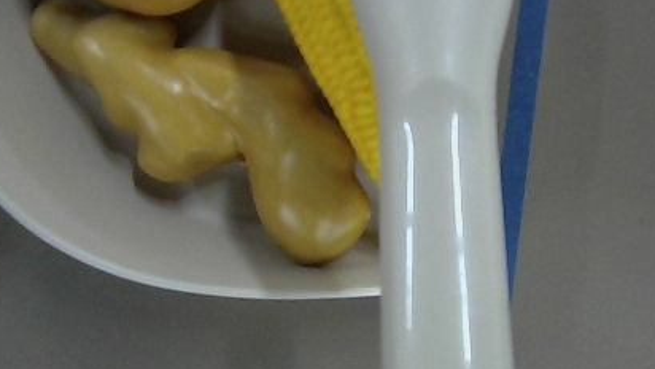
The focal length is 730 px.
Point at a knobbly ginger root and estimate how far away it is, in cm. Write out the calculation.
Position in the image: (201, 110)
Endpoints: (34, 14), (369, 207)
Apparent span = √((369 − 34)² + (207 − 14)²) = 387 px
Actual span ≈ 13.2 cm
Depth = focal length × actual span / apparent span = 730 × 13.2 / 387 = 24.9 cm
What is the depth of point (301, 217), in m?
0.244
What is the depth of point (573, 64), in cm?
26.6
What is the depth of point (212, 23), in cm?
26.7
